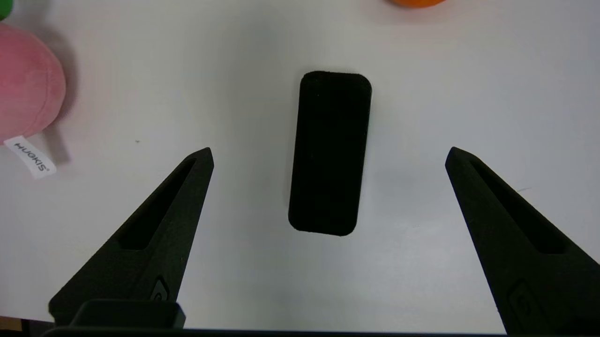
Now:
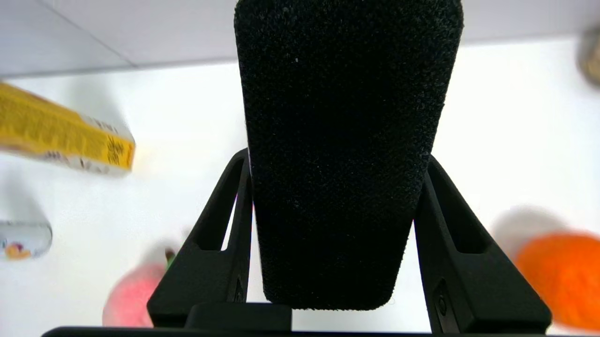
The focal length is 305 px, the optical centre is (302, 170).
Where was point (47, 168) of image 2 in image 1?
out of view
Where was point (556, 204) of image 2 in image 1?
out of view
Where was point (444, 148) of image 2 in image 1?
out of view
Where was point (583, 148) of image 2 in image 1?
out of view
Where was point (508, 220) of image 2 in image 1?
out of view
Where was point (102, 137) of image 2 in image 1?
out of view
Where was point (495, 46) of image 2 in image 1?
out of view
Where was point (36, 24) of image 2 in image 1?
out of view
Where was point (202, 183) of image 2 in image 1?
out of view
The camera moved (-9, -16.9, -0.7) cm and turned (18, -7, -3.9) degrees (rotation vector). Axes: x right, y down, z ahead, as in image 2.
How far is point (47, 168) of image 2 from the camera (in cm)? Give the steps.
Same point in image 1: out of view, so can't triangulate
Depth by eye ≈ 46.6 cm
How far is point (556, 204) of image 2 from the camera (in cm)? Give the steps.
Same point in image 1: out of view, so can't triangulate
Depth by eye ≈ 28.7 cm
